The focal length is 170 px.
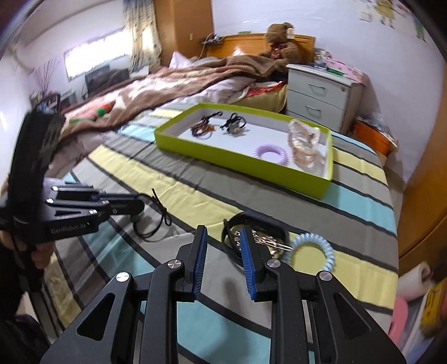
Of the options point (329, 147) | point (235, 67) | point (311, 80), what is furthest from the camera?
point (235, 67)

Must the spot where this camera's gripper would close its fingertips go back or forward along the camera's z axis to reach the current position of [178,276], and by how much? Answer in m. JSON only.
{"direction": "back", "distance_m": 0.057}

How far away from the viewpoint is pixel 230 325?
0.350ft

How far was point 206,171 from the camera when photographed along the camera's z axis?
0.237 metres

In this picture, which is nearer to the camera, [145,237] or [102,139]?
[145,237]

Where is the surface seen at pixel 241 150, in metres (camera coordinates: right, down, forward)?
(0.030, -0.057, 0.261)

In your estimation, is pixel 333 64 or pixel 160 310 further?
pixel 333 64

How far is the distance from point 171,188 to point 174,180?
0.63 inches

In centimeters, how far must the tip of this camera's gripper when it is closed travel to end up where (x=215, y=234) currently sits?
4.2

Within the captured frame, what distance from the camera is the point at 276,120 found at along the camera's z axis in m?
0.297

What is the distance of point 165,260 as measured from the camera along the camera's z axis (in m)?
0.151

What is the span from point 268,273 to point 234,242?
75 mm

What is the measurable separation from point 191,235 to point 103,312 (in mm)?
127

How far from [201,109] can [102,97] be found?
1.622m

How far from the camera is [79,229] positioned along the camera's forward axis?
98mm

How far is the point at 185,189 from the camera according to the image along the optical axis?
0.214m

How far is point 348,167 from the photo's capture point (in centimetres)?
22.8

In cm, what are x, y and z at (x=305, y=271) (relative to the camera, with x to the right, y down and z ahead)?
(7.7, 7.7, 13.1)

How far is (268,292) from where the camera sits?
2.53 inches

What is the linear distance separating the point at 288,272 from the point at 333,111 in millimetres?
969

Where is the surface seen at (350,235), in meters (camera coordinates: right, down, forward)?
(0.146, 0.054, 0.150)

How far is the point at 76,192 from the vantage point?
5.62 inches

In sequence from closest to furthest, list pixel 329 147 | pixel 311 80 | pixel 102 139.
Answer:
pixel 329 147 → pixel 102 139 → pixel 311 80

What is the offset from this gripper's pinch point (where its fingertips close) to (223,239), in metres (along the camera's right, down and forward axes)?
(-0.001, 0.012, 0.029)

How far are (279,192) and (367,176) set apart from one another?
175 millimetres

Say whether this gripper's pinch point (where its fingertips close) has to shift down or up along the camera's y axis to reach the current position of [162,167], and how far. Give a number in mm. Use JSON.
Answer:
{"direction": "up", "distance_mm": 68}

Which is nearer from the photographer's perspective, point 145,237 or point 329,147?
point 145,237
